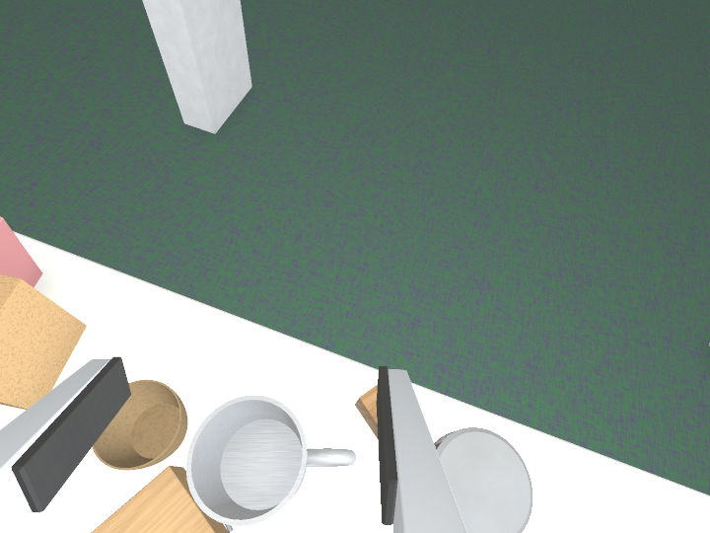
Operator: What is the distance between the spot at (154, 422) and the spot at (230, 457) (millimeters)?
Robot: About 73 mm.
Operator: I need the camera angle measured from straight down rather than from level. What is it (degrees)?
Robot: About 29°.
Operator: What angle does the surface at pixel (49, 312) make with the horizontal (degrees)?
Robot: About 90°.
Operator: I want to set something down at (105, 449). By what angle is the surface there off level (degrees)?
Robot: About 84°.
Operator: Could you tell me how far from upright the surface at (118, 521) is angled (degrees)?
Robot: About 90°.
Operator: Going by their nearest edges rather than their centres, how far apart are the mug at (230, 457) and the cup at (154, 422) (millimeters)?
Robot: About 25 mm.
